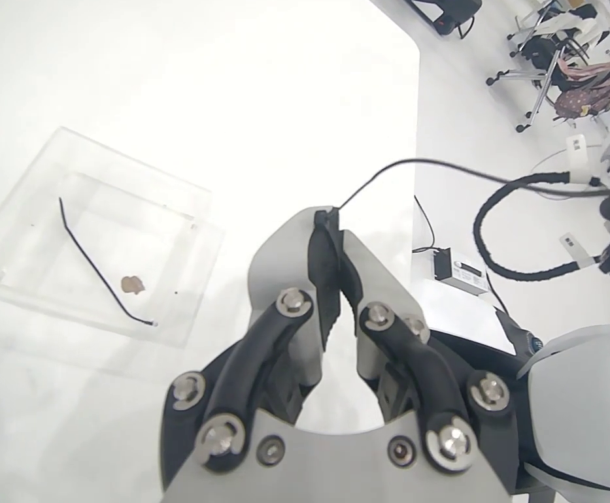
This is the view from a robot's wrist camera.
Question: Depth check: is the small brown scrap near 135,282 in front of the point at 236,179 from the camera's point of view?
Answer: Yes.

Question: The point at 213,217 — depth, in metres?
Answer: Roughly 0.253 m.

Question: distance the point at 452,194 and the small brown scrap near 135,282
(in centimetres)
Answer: Roughly 168.7 cm.

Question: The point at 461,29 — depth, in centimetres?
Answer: Roughly 231.5 cm.

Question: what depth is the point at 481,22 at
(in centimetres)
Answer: Roughly 269.8 cm.

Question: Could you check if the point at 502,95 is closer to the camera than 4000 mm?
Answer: Yes.

